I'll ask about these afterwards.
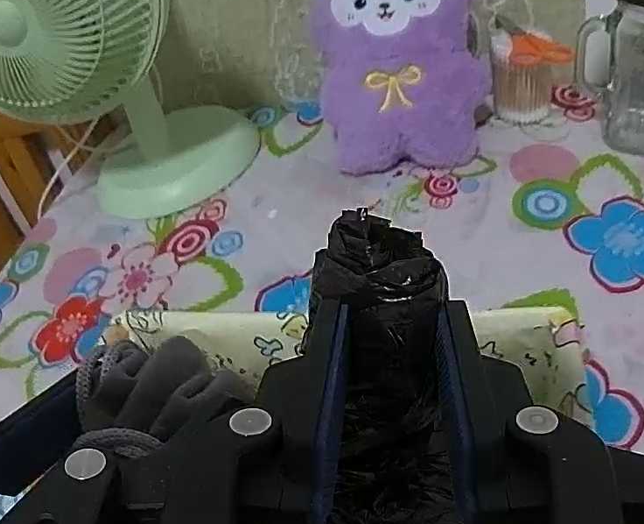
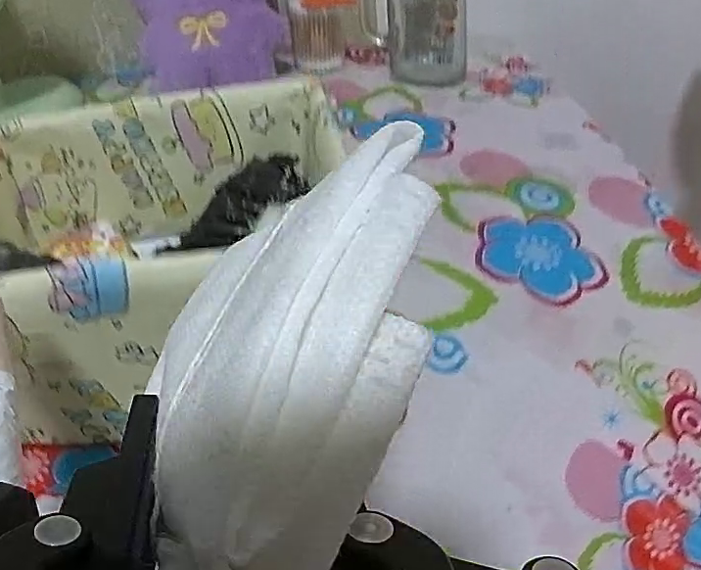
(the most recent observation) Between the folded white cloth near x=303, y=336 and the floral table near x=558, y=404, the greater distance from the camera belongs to the floral table.
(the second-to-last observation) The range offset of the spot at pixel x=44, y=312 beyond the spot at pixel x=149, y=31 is 6.2 cm.
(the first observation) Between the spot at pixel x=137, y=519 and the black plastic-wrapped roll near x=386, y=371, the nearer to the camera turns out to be the spot at pixel x=137, y=519.
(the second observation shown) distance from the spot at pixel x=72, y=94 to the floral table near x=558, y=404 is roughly 53.9 cm
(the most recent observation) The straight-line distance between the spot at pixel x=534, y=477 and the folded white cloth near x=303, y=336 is 19.8 cm.
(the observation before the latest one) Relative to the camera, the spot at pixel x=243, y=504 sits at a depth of 7.2 cm.
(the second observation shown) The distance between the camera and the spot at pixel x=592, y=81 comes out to 70.8 cm.
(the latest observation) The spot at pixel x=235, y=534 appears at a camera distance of 7.1 cm.
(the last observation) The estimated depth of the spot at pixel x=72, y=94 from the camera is 55.3 cm.
